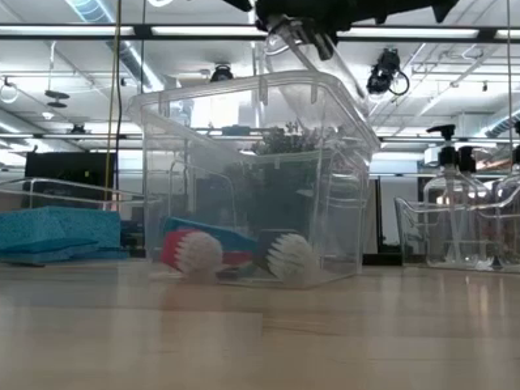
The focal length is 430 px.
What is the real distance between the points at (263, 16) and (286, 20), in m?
0.028
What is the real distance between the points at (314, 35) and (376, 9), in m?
0.074
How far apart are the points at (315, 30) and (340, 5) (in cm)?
3.9
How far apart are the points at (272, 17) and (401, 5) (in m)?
0.144
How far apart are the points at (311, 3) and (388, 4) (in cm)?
8.9
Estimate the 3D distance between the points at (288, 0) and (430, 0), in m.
0.161
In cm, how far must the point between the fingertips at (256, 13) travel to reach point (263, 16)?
1.6
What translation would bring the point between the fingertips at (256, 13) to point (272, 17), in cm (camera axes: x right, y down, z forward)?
1.8, -0.2, 1.5
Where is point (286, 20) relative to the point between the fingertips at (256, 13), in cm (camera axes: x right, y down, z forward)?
3.5, 0.1, 1.6
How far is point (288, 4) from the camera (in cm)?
45.0
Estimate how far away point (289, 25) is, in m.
0.494
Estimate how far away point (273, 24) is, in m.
0.492
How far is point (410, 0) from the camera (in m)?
0.467
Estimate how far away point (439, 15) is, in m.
0.479
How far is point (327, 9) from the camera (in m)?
0.493
